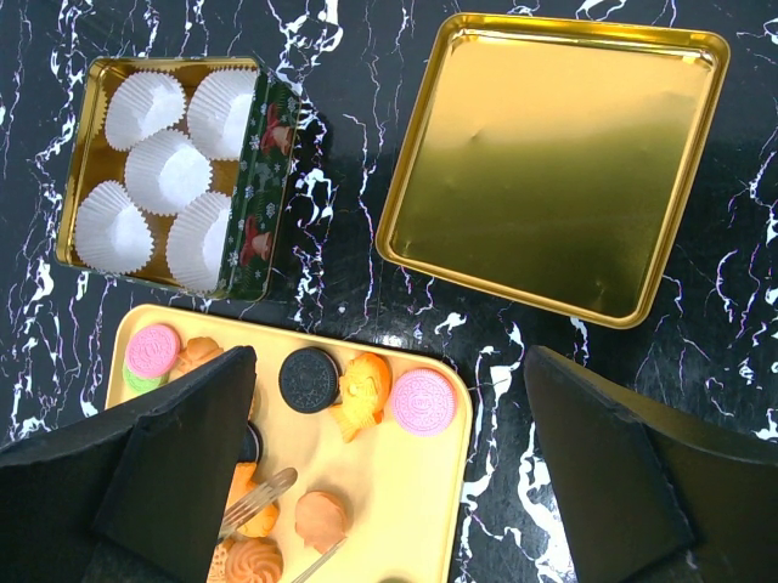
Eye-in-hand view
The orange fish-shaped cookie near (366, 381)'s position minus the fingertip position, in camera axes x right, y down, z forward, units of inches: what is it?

-0.6, 1.5, 6.6

